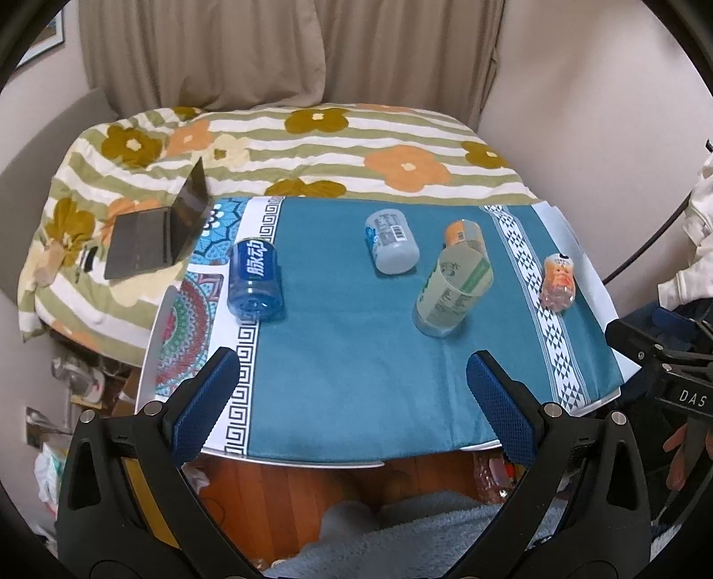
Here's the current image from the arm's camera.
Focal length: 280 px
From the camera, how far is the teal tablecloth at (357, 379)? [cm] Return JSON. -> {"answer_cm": 29.5}
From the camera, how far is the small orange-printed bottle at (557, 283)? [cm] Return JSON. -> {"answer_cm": 33.5}
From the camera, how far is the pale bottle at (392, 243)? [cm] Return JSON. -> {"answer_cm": 34.0}
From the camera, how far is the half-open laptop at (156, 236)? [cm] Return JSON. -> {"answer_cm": 63.6}
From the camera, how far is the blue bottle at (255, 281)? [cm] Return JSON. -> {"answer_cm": 29.2}
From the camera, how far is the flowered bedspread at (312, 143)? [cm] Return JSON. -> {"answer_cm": 91.3}
